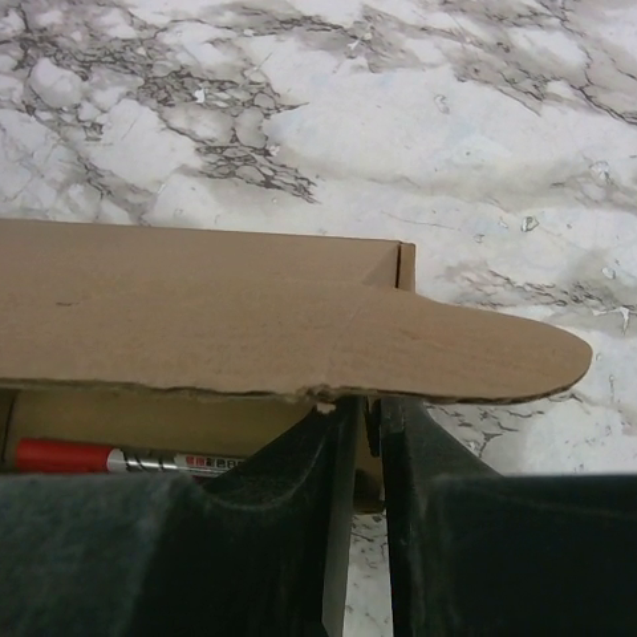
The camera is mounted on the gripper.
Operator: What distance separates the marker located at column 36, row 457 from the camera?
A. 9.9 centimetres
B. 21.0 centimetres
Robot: B.
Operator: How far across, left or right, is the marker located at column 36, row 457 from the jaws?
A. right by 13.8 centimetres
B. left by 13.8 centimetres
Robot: B.
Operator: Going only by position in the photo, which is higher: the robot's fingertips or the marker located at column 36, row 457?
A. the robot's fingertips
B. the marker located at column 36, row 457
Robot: A.
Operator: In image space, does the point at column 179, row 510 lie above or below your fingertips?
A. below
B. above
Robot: A.
